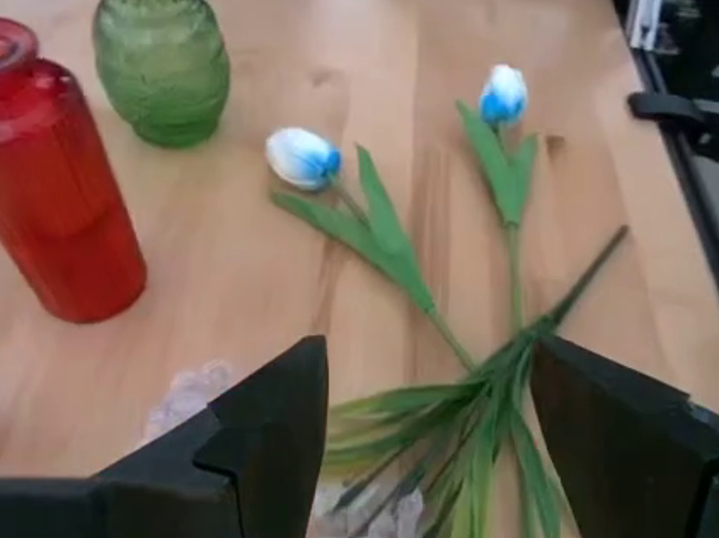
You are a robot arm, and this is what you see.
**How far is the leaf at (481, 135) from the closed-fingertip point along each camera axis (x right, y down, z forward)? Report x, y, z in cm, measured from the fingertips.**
[6.0, -10.8, 25.2]

